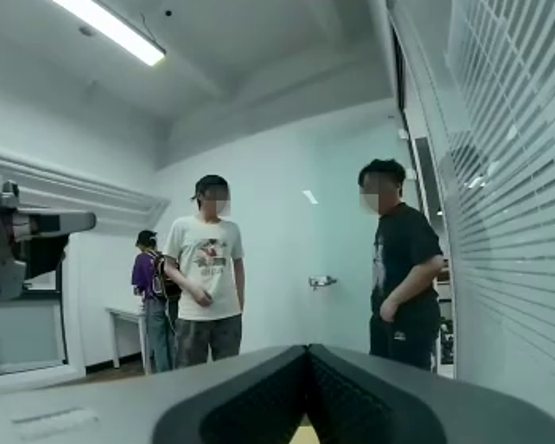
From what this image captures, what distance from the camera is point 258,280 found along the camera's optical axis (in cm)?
212.2

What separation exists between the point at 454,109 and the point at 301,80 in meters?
2.13

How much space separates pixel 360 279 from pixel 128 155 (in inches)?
123.10

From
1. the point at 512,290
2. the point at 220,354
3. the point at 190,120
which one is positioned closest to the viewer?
the point at 512,290

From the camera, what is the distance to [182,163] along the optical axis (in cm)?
293.2

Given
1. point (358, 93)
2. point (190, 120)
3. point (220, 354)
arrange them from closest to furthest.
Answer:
point (220, 354) → point (358, 93) → point (190, 120)

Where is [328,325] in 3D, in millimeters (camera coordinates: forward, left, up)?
(1738, -382, -803)

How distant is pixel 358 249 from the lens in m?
1.70

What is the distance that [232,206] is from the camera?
2383 mm

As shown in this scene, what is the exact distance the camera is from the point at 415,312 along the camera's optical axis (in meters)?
0.87

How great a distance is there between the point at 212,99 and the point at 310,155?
178.7 centimetres

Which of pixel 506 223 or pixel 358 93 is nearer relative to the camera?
pixel 506 223

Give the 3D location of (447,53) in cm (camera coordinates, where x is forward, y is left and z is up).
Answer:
(46.6, -43.4, 45.5)

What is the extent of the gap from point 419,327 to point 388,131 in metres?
1.46

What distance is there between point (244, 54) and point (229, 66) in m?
0.24

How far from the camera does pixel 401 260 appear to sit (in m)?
0.96

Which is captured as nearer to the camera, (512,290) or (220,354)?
(512,290)

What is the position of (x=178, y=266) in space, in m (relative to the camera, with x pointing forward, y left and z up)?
(1.391, 0.591, -0.261)

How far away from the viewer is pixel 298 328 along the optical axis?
1.86 m

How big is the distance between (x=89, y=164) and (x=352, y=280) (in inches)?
120.94

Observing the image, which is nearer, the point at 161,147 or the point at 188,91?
the point at 188,91

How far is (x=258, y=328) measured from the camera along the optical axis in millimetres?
2059

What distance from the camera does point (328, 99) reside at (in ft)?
6.86
